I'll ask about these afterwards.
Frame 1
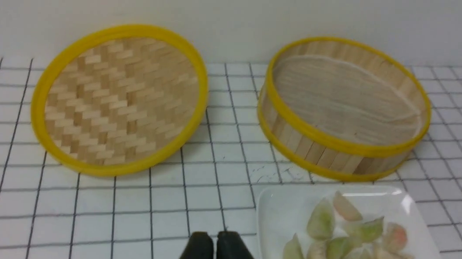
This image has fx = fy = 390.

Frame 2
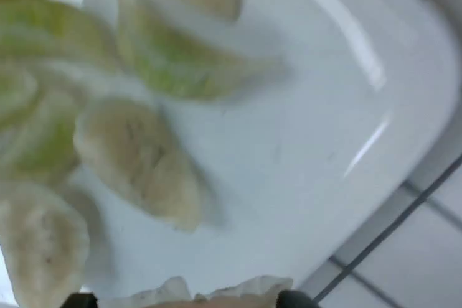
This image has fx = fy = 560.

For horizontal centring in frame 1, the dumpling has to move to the left.
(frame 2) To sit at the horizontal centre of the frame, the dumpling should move right.
